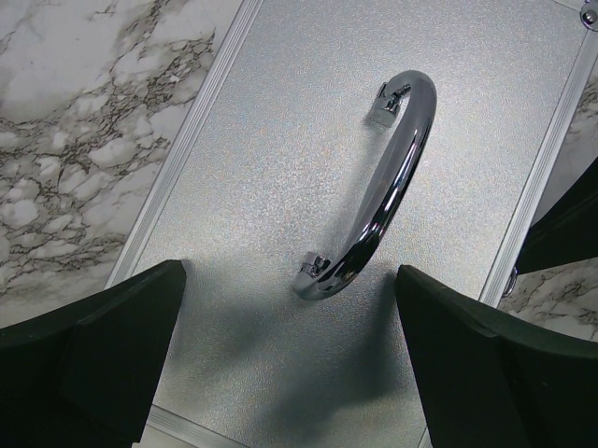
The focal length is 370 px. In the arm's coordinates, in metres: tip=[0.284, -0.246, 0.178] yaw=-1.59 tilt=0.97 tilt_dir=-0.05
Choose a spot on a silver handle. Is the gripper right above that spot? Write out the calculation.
Silver handle: pixel (322, 277)
Spot straight below the gripper: (285, 274)
Gap right in the picture: about 0.012 m
Gap up in the picture: about -0.001 m
Picture right, in the arm's axes = (cos(yaw), sin(yaw)) = (cos(-1.59), sin(-1.59)) = (-0.019, -1.000)
Picture up, in the arm's axes = (-sin(yaw), cos(yaw)) = (1.000, -0.019)
Move = gap right * picture right + gap up * picture up = 0.012 * (-0.019, -1.000) + (-0.001) * (1.000, -0.019) = (-0.001, -0.012) m
Target = tip + move = (0.284, -0.246) + (-0.001, -0.012) = (0.283, -0.258) m
Length of the move = sqrt((-0.001)^2 + (-0.012)^2) = 0.012 m
Lined up (within 0.02 m)? 0.012 < 0.02, so yes
